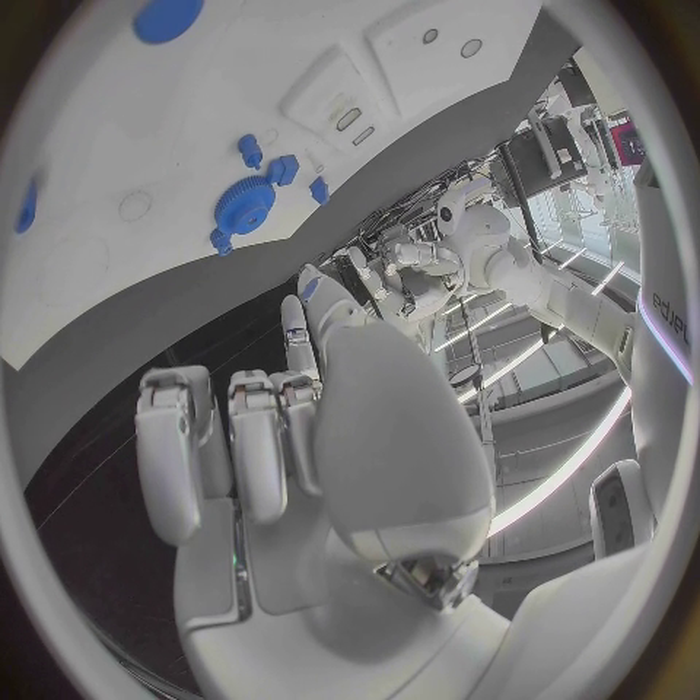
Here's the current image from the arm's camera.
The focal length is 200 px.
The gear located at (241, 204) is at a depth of 14.2 cm.
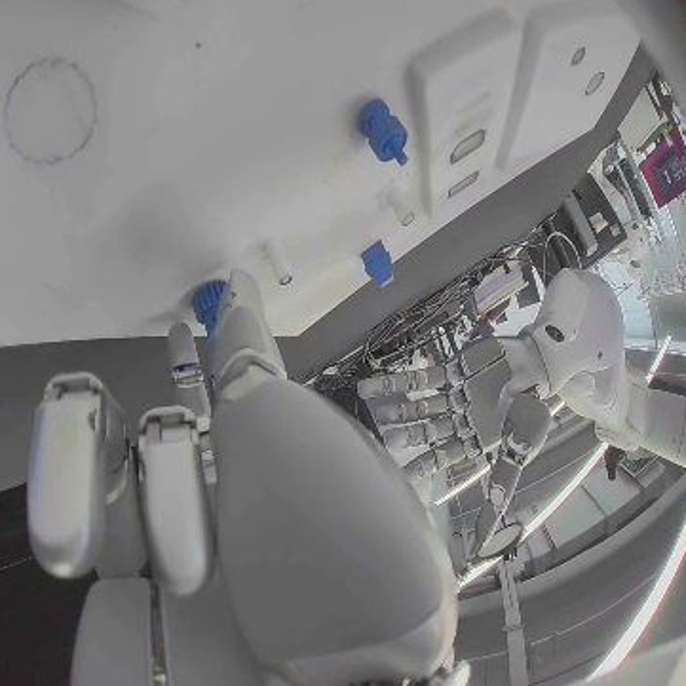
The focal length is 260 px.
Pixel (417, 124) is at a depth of 10.4 cm.
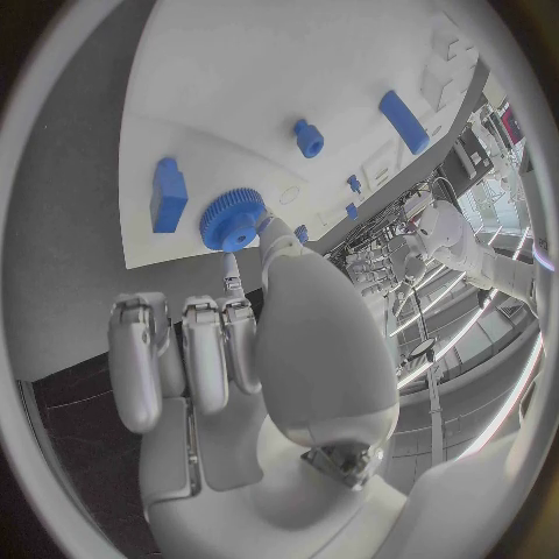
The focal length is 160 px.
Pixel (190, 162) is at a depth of 7.1 cm.
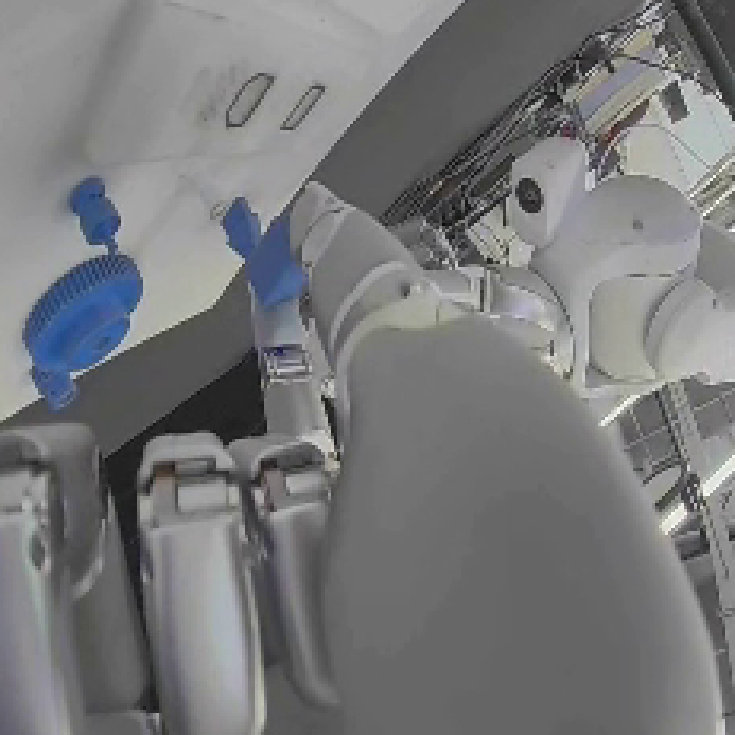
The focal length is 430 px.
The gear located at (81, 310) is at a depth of 16.6 cm.
